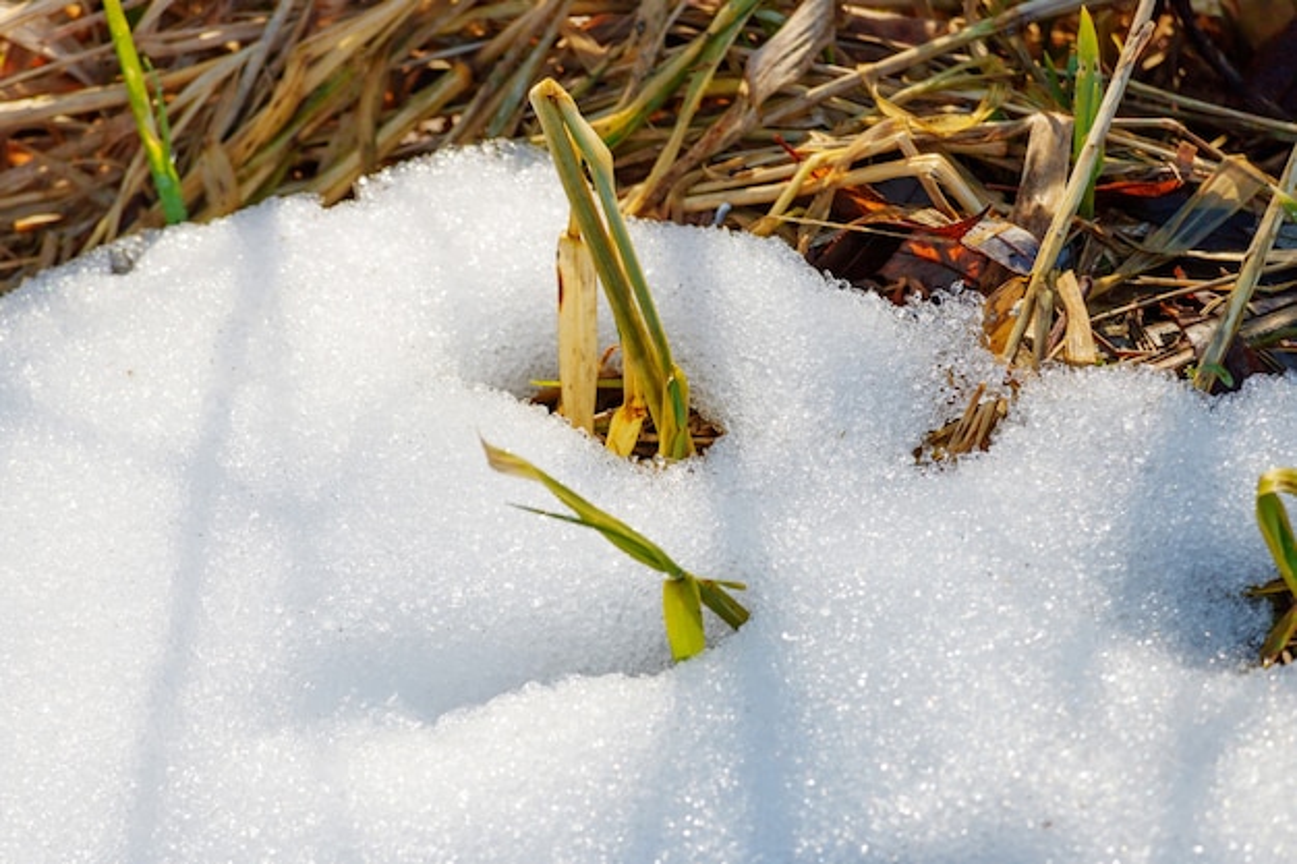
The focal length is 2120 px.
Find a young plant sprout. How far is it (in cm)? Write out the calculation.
Pixel: (618, 286)
Edge pixels: (552, 79), (664, 456)
Size in pixels = √((664 - 552)² + (456 - 79)²) = 393 px
Physical size ≈ 9.8 cm
Distance = focal length × physical size / size in pixels = 2120 × 9.8 / 393 = 52.9 cm
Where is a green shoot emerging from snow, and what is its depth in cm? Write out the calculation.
Pixel: (643, 552)
Edge pixels: (483, 442), (736, 628)
Size in pixels = √((736 - 483)² + (628 - 442)²) = 314 px
Physical size ≈ 7.3 cm
Distance = focal length × physical size / size in pixels = 2120 × 7.3 / 314 = 49.3 cm
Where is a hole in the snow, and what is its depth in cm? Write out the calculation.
Pixel: (614, 402)
Edge pixels: (533, 382), (715, 440)
Size in pixels = √((715 - 533)² + (440 - 382)²) = 191 px
Physical size ≈ 5.3 cm
Distance = focal length × physical size / size in pixels = 2120 × 5.3 / 191 = 58.8 cm
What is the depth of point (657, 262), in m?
0.587
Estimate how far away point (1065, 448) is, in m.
0.534
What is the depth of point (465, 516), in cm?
54.6
